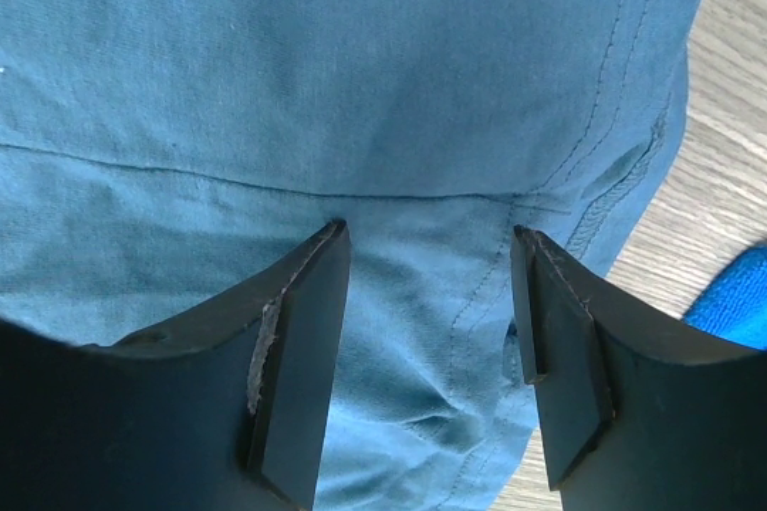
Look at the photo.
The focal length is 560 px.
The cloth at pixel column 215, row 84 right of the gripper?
No
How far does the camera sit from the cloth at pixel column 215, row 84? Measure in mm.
124 mm
